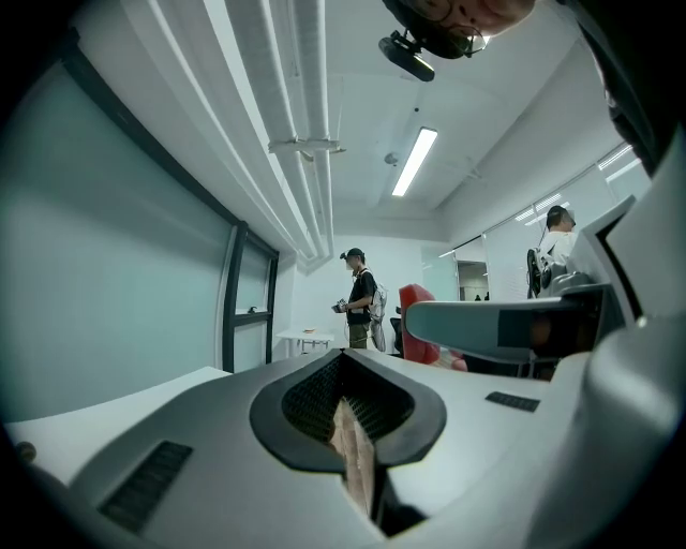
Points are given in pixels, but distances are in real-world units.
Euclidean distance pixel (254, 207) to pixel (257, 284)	1.04m
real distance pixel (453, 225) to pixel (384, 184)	1.84m
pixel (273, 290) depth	2.11m
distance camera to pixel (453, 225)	3.14m
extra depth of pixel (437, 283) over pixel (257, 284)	1.37m
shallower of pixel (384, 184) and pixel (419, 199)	pixel (384, 184)
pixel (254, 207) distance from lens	1.08m
